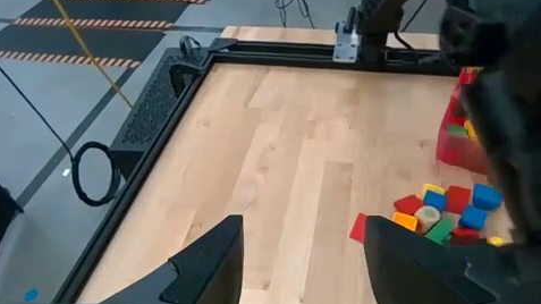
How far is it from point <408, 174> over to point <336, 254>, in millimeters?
197 mm.
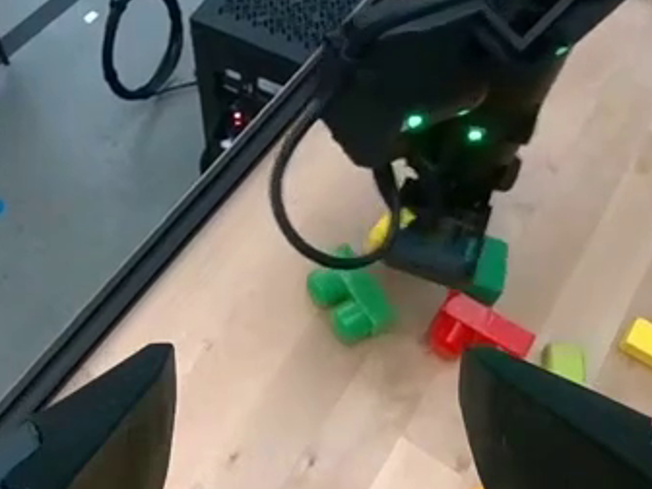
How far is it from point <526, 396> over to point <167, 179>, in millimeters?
1452 mm.
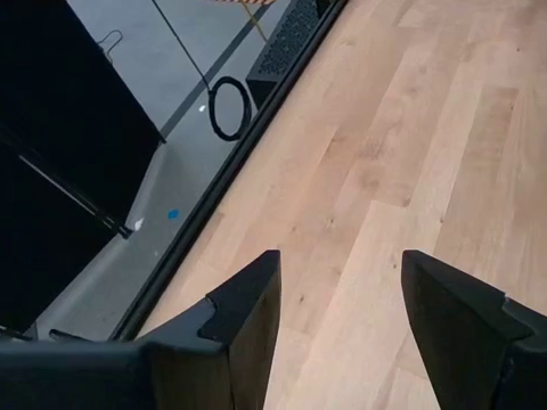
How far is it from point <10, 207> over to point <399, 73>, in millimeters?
1307 mm.
